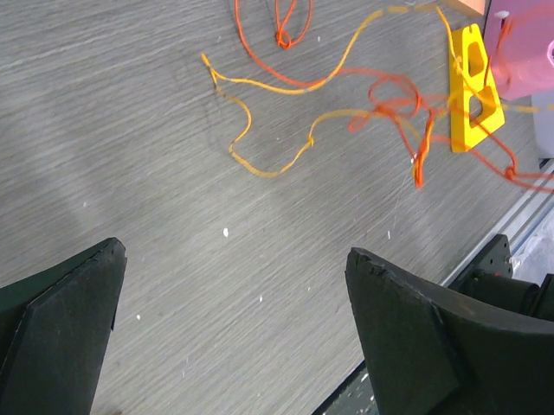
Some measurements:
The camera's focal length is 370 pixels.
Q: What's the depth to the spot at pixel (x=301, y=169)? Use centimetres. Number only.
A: 30.4
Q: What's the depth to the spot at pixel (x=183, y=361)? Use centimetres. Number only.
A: 25.0
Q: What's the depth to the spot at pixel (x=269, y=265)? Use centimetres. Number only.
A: 29.1
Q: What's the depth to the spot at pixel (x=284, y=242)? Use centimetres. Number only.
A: 29.9
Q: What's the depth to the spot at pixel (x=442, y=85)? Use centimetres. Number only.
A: 42.0
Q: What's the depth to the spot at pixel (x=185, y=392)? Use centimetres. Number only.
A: 25.3
